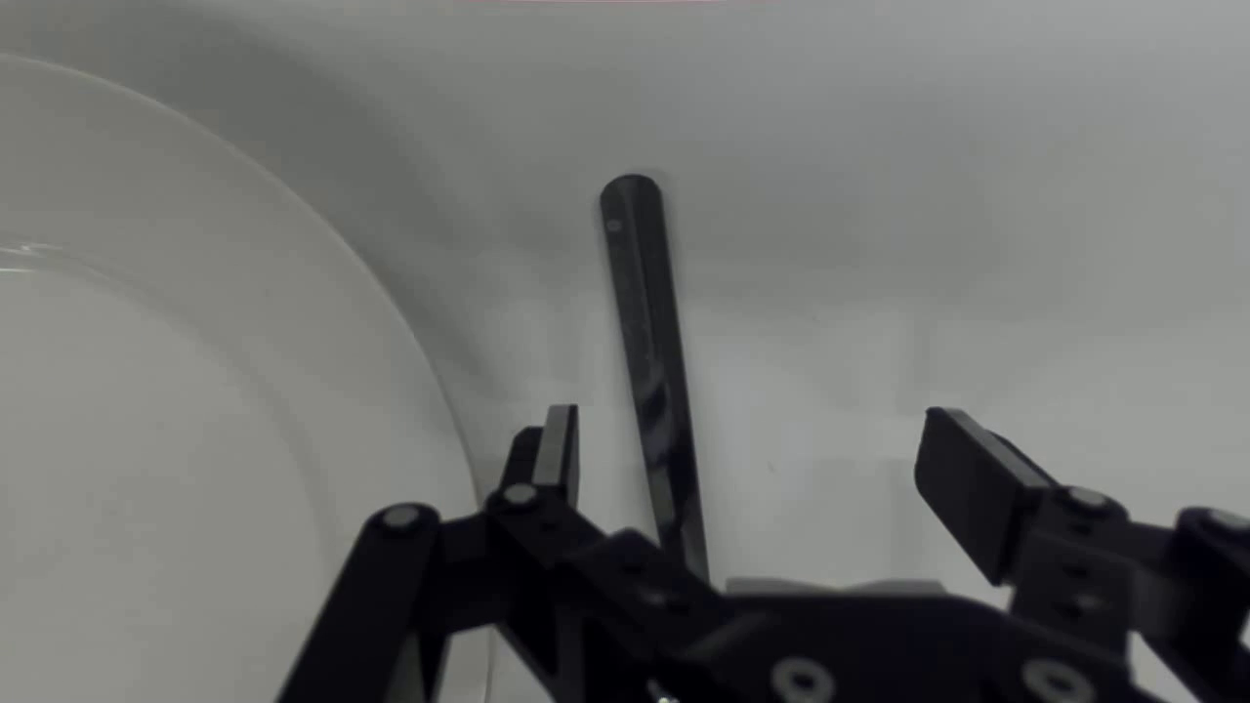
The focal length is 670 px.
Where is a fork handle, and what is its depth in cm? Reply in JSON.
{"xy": [646, 312], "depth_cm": 17.2}
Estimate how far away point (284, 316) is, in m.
0.158
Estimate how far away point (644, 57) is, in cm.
17.2
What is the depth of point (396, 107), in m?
0.173
